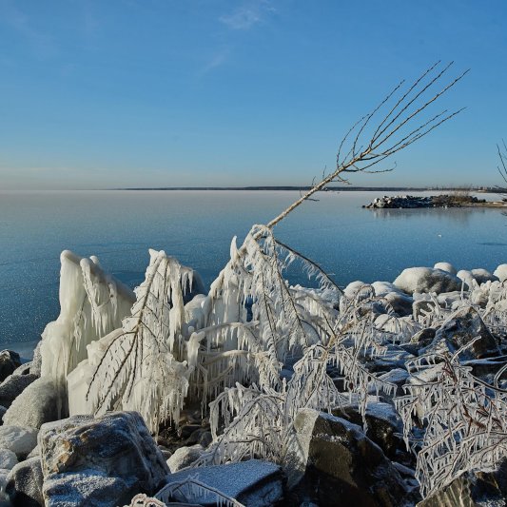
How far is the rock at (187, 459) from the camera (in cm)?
358.8
